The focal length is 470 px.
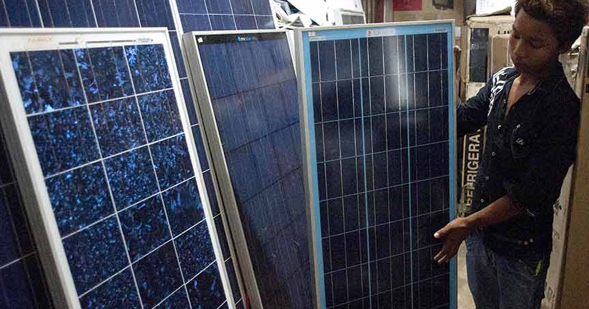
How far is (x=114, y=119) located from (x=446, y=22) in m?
1.18

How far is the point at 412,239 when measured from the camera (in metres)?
1.79

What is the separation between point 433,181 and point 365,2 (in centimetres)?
442

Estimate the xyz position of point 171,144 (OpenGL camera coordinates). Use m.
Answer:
(-0.37, 0.03, -1.44)

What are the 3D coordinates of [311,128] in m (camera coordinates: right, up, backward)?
(0.06, 0.08, -1.52)

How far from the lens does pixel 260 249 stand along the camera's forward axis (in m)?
1.82

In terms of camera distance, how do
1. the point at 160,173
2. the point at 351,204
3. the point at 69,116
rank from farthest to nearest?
the point at 351,204
the point at 160,173
the point at 69,116

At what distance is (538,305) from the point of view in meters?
1.68

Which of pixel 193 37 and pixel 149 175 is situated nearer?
pixel 149 175

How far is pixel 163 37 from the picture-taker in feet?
4.86

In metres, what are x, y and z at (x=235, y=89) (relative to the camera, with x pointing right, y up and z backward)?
(-0.22, 0.25, -1.80)

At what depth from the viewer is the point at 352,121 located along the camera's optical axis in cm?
159

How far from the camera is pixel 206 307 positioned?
57.8 inches

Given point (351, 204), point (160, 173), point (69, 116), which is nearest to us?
point (69, 116)

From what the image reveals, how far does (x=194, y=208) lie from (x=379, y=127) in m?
0.69

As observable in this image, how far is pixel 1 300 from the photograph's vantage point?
3.51ft

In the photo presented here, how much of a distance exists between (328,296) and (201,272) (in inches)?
18.9

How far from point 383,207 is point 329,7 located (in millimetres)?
1994

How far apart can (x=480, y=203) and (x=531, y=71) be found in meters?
0.51

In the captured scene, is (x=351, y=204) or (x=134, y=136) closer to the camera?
(x=134, y=136)

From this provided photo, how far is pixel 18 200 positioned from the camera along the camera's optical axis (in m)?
1.12

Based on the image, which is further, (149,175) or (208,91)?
(208,91)

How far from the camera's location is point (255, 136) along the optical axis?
1.88m
